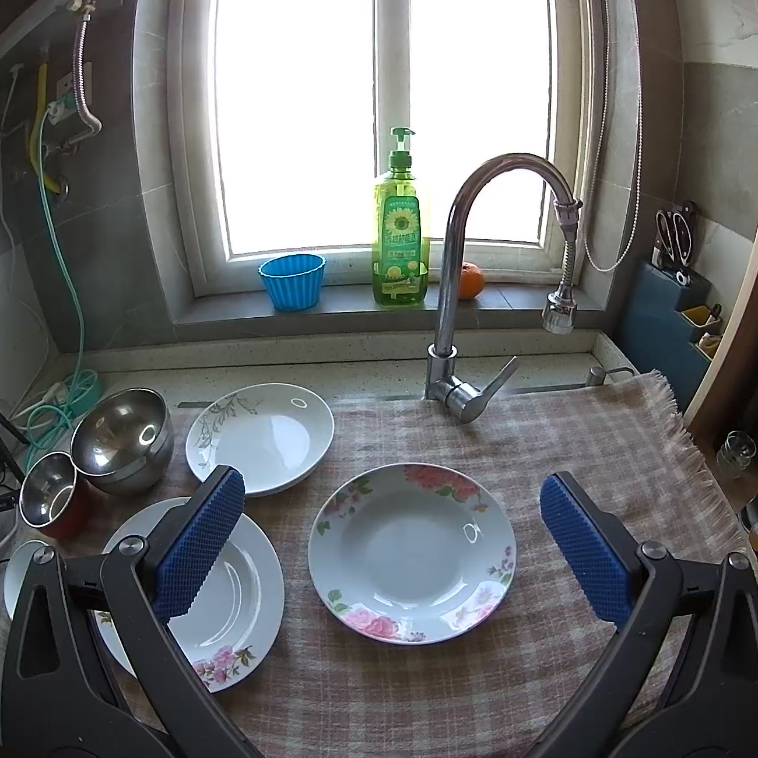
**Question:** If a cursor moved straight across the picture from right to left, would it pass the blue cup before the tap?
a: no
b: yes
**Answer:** a

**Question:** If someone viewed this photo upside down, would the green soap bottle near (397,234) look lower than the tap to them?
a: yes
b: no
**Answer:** a

